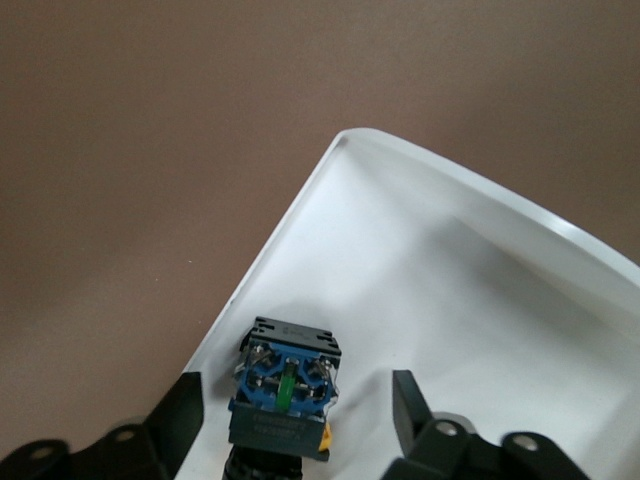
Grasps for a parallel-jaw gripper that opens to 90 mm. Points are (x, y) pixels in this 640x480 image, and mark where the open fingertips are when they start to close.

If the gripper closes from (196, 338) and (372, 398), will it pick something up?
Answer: Yes

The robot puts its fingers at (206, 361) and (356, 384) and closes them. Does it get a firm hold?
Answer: Yes

